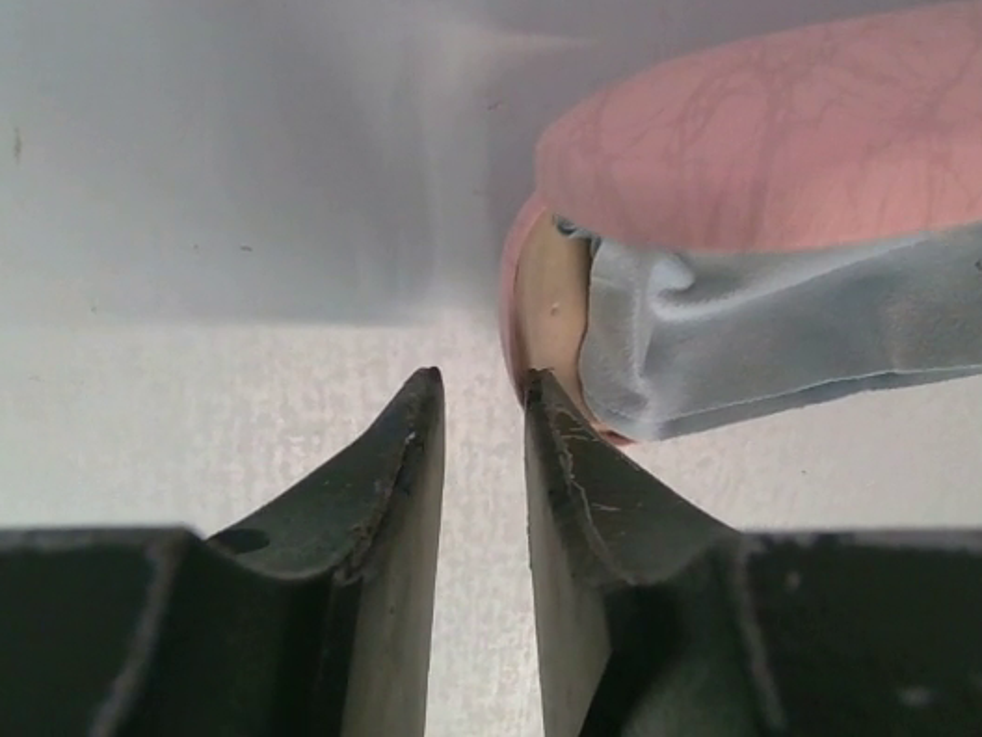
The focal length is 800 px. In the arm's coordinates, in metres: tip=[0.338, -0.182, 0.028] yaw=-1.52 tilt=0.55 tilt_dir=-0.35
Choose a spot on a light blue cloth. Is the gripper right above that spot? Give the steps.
Light blue cloth: at (746, 335)
Where the gripper would land: (461, 345)
Offset right in the picture ≈ 0.057 m
Offset up in the picture ≈ 0.002 m
Picture right, in the arm's axes = (cos(yaw), sin(yaw)) = (cos(-1.52), sin(-1.52)) = (0.051, -0.999)
Picture up, in the arm's axes = (-sin(yaw), cos(yaw)) = (0.999, 0.051)
Move = offset right · picture right + offset up · picture up = 0.057 · (0.051, -0.999) + 0.002 · (0.999, 0.051) = (0.005, -0.057) m
Target = tip + move = (0.338, -0.182) + (0.005, -0.057) = (0.343, -0.239) m
Length of the move = √(0.005² + (-0.057)²) = 0.057 m
Lined up (within 0.02 m)? 0.057 ≥ 0.02, so no
